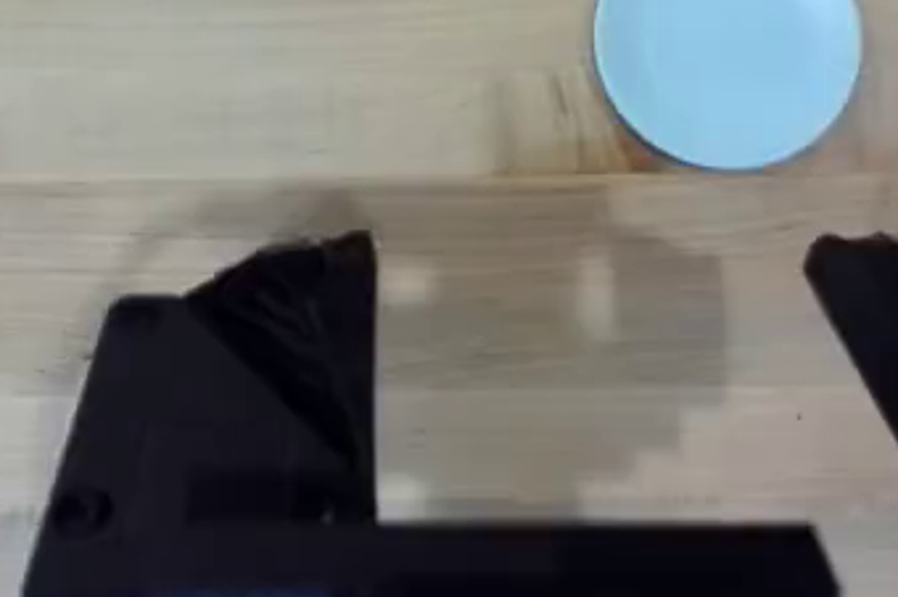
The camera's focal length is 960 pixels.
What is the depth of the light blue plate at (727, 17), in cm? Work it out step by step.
Physical span ≈ 11.4 cm
Opposite edges: (595, 39), (859, 39)
Apparent span = 859 − 595 = 264 px
Depth = focal length × physical span ÷ apparent span = 960 × 11.4 ÷ 264 = 41.5 cm
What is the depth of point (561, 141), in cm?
42.1
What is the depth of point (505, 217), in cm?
41.8
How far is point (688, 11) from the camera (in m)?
0.421
